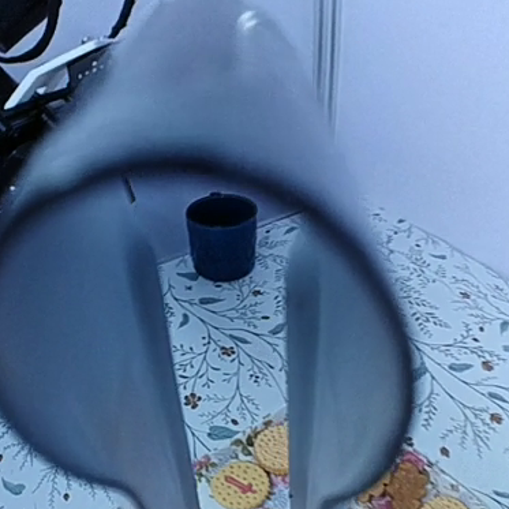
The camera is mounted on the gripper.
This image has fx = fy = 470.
> Is it false that the tan swirl cookie located at (x=242, y=485) is bigger than the dark blue cup located at (x=227, y=229) in real life?
yes
> If an opening were sized for the dark blue cup located at (x=227, y=229) but the tan swirl cookie located at (x=242, y=485) needed to pass through, would it be too wide or too narrow?
too wide
> In a depth map coloured red for near and blue for far, would the tan swirl cookie located at (x=242, y=485) be redder than the dark blue cup located at (x=227, y=229)?
yes
